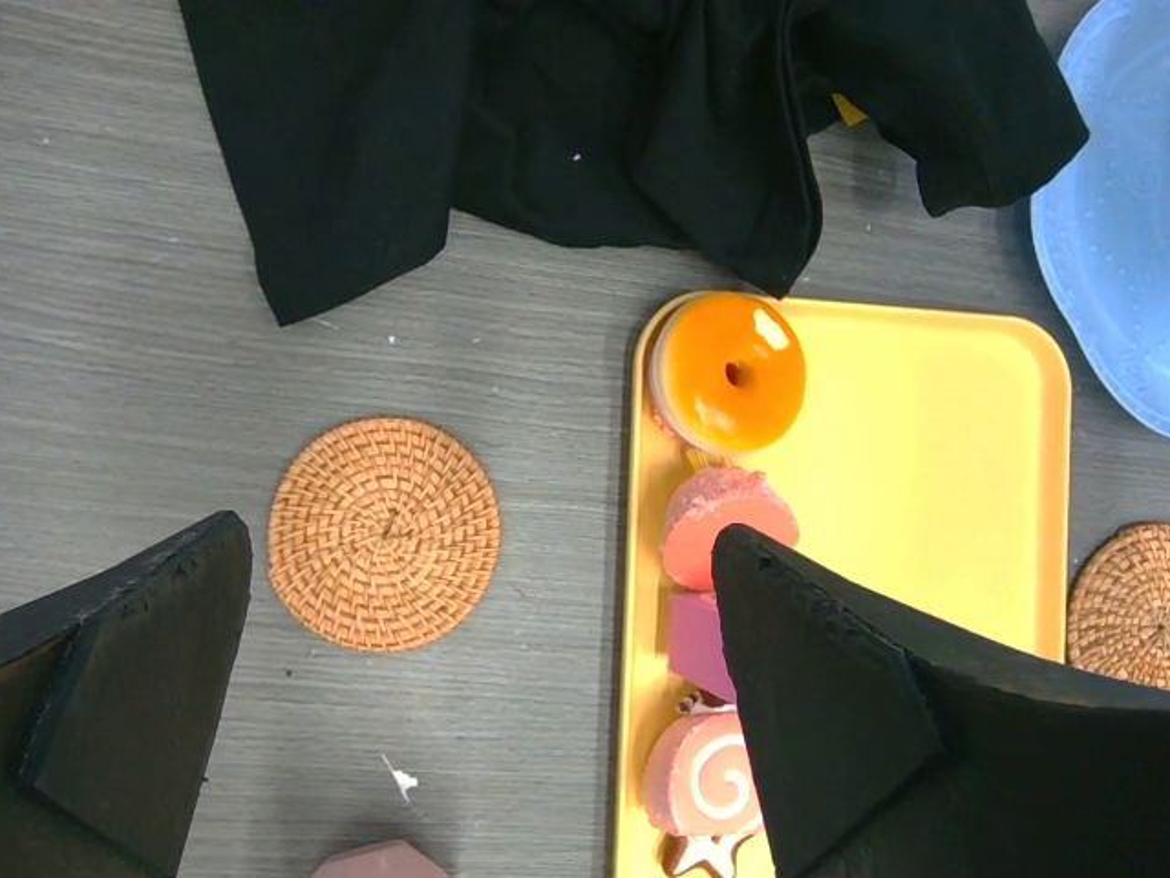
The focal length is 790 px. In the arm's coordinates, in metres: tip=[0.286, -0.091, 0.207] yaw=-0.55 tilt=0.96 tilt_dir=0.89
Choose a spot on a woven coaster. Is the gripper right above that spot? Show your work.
Woven coaster: at (384, 533)
Spot straight below the gripper: (400, 518)
Error right in the picture ≈ -0.007 m
Error up in the picture ≈ -0.006 m
Picture right, in the arm's axes = (cos(yaw), sin(yaw)) = (cos(-0.55), sin(-0.55)) = (0.853, -0.523)
Picture up, in the arm's axes = (-sin(yaw), cos(yaw)) = (0.523, 0.853)
Move = error right × picture right + error up × picture up = -0.007 × (0.853, -0.523) + (-0.006) × (0.523, 0.853) = (-0.009, -0.001) m
Goal = tip + move = (0.286, -0.091) + (-0.009, -0.001) = (0.277, -0.092) m
Distance to move = √((-0.009)² + (-0.001)²) = 0.009 m
Lined up (within 0.02 m)? 0.009 < 0.02, so yes
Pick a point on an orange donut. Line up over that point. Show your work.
Orange donut: at (730, 372)
Spot straight below the gripper: (400, 518)
Error right in the picture ≈ 0.138 m
Error up in the picture ≈ 0.062 m
Picture right, in the arm's axes = (cos(yaw), sin(yaw)) = (cos(-0.55), sin(-0.55)) = (0.853, -0.523)
Picture up, in the arm's axes = (-sin(yaw), cos(yaw)) = (0.523, 0.853)
Move = error right × picture right + error up × picture up = 0.138 × (0.853, -0.523) + 0.062 × (0.523, 0.853) = (0.150, -0.019) m
Goal = tip + move = (0.286, -0.091) + (0.150, -0.019) = (0.436, -0.110) m
Distance to move = √(0.150² + (-0.019)²) = 0.151 m
Lined up before moving (within 0.02 m)? 0.151 ≥ 0.02, so no
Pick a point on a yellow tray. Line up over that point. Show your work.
Yellow tray: at (922, 476)
Spot straight below the gripper: (400, 518)
Error right in the picture ≈ 0.247 m
Error up in the picture ≈ 0.019 m
Picture right, in the arm's axes = (cos(yaw), sin(yaw)) = (cos(-0.55), sin(-0.55)) = (0.853, -0.523)
Picture up, in the arm's axes = (-sin(yaw), cos(yaw)) = (0.523, 0.853)
Move = error right × picture right + error up × picture up = 0.247 × (0.853, -0.523) + 0.019 × (0.523, 0.853) = (0.221, -0.113) m
Goal = tip + move = (0.286, -0.091) + (0.221, -0.113) = (0.507, -0.204) m
Distance to move = √(0.221² + (-0.113)²) = 0.248 m
Lined up before moving (within 0.02 m)? 0.248 ≥ 0.02, so no
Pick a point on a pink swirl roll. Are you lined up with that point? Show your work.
Pink swirl roll: at (699, 778)
Spot straight below the gripper: (400, 518)
Error right in the picture ≈ 0.118 m
Error up in the picture ≈ -0.104 m
Picture right, in the arm's axes = (cos(yaw), sin(yaw)) = (cos(-0.55), sin(-0.55)) = (0.853, -0.523)
Picture up, in the arm's axes = (-sin(yaw), cos(yaw)) = (0.523, 0.853)
Move = error right × picture right + error up × picture up = 0.118 × (0.853, -0.523) + (-0.104) × (0.523, 0.853) = (0.046, -0.150) m
Goal = tip + move = (0.286, -0.091) + (0.046, -0.150) = (0.332, -0.241) m
Distance to move = √(0.046² + (-0.150)²) = 0.157 m
Lined up (within 0.02 m)? 0.157 ≥ 0.02, so no
